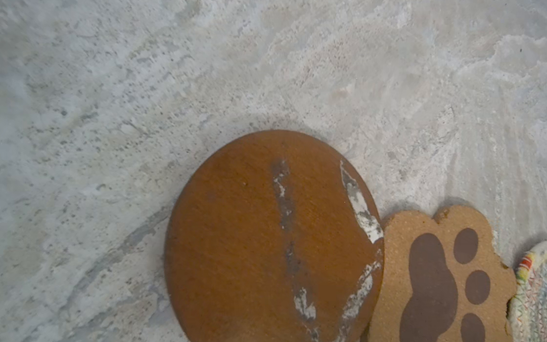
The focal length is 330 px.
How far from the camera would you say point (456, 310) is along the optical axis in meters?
0.188

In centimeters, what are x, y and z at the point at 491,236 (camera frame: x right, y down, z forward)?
(14.7, 4.1, 20.9)

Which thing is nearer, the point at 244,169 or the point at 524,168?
the point at 244,169

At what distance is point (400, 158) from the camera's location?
199mm

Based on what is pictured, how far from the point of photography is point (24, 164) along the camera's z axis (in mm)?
130

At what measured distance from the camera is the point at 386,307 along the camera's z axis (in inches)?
6.71

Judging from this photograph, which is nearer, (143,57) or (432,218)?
(143,57)

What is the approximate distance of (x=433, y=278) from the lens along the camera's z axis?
0.608 ft

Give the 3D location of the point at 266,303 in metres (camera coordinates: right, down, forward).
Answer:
(-0.003, 0.054, 0.141)

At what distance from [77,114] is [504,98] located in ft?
0.918

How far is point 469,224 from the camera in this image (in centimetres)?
20.3

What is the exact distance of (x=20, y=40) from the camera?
0.138m

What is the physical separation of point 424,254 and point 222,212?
0.406 feet

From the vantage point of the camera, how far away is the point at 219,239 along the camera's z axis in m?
0.136

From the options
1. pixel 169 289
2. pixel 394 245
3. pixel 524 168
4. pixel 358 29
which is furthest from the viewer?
pixel 524 168

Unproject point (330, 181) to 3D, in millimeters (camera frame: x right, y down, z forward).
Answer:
(29, 5, 164)

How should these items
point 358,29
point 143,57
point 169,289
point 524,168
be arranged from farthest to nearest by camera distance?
point 524,168 > point 358,29 > point 143,57 > point 169,289

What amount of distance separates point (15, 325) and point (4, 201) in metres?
0.042

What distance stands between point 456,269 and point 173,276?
16.7 cm

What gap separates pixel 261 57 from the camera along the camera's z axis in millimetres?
174

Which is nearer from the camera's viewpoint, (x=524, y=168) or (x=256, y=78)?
(x=256, y=78)

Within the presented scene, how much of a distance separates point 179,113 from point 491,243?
0.680 feet
